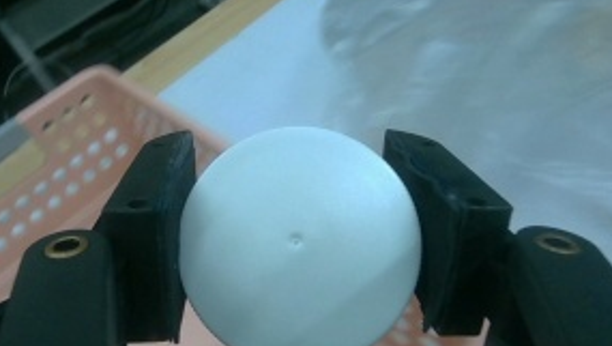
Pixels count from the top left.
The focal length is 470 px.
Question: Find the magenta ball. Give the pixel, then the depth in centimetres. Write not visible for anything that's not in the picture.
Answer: not visible

